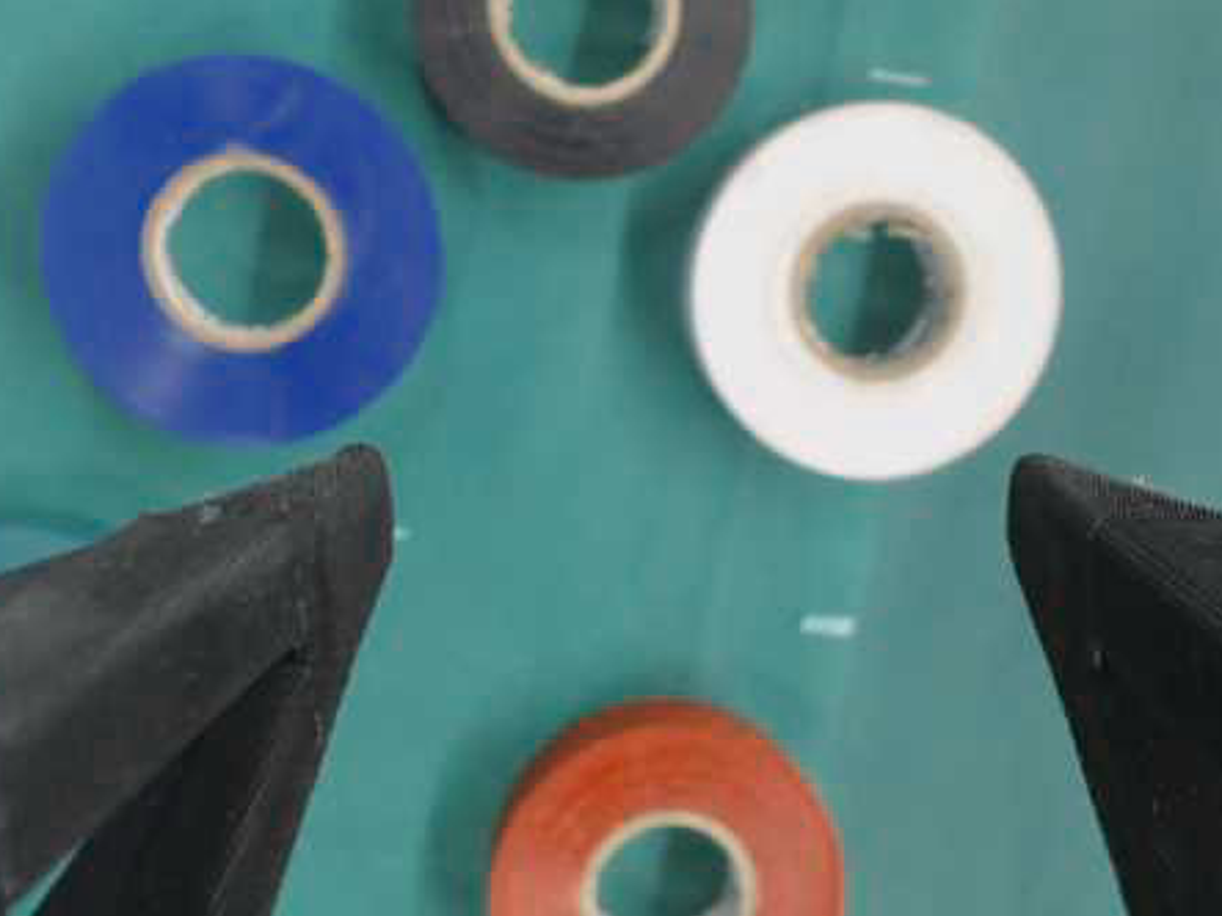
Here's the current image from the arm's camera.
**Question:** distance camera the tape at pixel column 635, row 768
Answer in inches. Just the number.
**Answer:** 14.6

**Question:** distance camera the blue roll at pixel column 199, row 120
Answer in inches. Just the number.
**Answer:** 13.4

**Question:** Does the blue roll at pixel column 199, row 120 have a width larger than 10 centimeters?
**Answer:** No

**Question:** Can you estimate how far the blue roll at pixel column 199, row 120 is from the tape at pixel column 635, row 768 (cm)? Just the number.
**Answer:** 15.9

